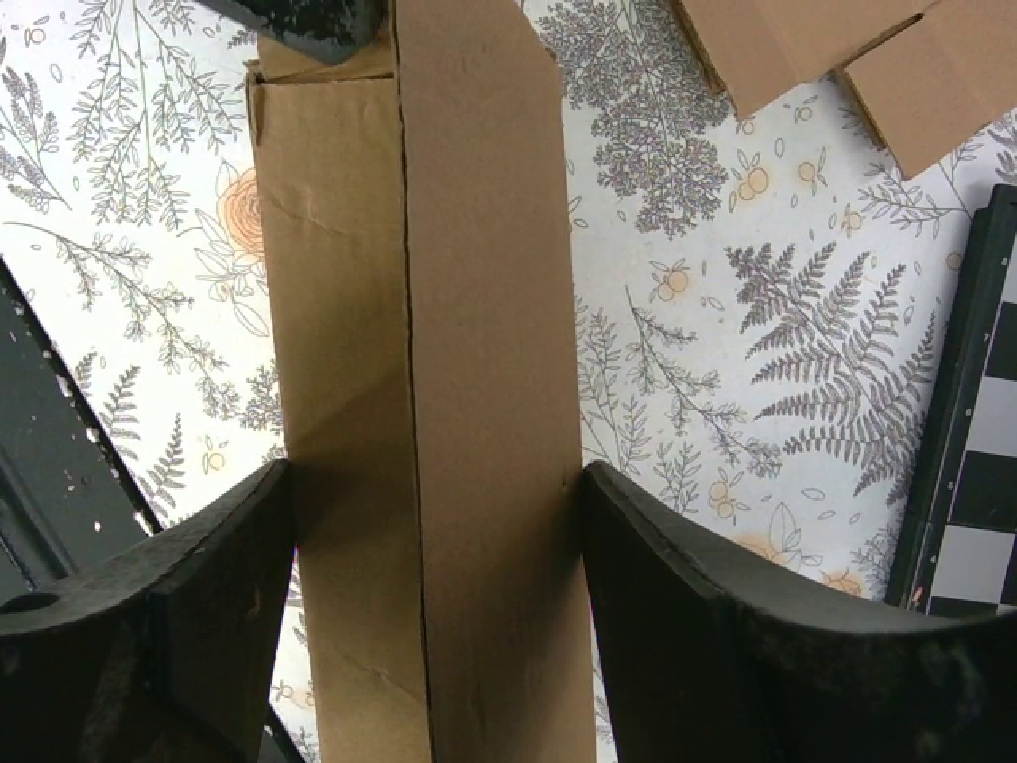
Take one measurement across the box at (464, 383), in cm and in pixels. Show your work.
Real span ≈ 5.8 cm
Edge pixels: (281, 394), (575, 377)
Apparent span = √((575 − 281)² + (394 − 377)²) = 294 px
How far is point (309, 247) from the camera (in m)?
0.127
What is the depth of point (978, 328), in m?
0.316
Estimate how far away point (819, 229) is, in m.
0.325
